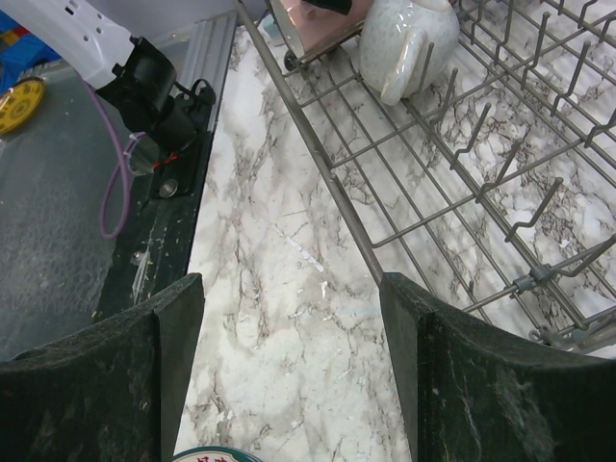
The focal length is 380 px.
which way do i move the gripper sideways to get away from the white mug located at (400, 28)? -> left
From the gripper's fingertips, is the handle farther than 21 in away in a straight line? (yes/no) -> no
If the camera-carrying gripper advances 24 in, do the fingertips stop short of the point even with the white mug? (yes/no) -> no
